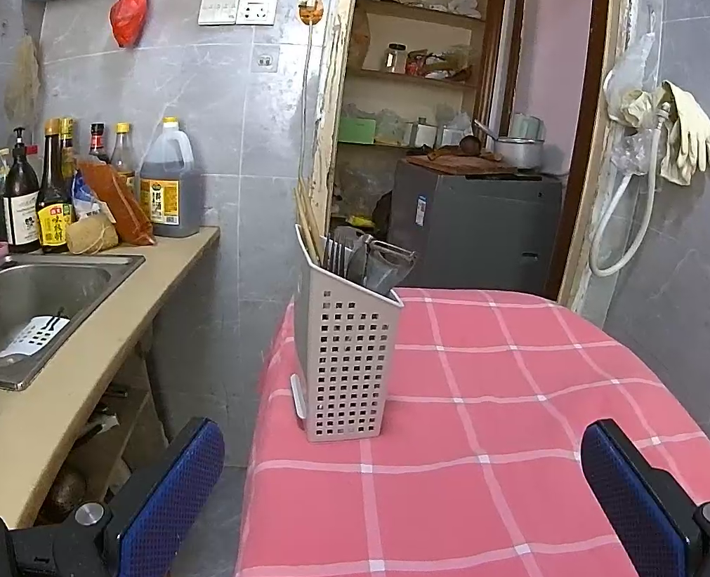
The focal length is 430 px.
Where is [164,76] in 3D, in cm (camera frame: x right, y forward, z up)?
(-43.3, 81.1, 46.6)

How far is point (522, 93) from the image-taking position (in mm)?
1753

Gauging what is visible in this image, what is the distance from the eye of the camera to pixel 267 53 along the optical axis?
817 mm

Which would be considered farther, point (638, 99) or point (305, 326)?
point (638, 99)

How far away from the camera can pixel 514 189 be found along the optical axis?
4.444 feet

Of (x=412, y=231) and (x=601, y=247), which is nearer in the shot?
(x=601, y=247)

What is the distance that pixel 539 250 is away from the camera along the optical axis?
1.449 m

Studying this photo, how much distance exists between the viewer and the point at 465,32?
2.021 m

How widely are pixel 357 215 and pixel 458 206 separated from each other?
0.937m

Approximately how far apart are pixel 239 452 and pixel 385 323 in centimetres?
104.9

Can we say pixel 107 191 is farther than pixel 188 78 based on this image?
No

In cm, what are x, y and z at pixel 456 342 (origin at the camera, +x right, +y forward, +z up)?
(13.2, 55.3, -7.1)

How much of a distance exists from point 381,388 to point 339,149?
196.4 cm

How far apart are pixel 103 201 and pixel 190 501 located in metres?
0.792

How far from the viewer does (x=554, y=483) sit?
31.4 cm

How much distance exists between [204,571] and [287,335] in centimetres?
76.2

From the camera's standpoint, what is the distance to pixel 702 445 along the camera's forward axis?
0.337m

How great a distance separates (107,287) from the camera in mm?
600

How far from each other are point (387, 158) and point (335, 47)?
1.355 m

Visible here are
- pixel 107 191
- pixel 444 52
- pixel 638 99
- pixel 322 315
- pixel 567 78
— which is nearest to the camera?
pixel 322 315

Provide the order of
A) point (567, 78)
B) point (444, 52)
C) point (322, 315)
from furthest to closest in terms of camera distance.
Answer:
point (444, 52) > point (567, 78) > point (322, 315)

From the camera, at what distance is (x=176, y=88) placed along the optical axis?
2.710 ft

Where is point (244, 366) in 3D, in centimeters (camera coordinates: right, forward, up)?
(-29.2, 109.3, -20.2)
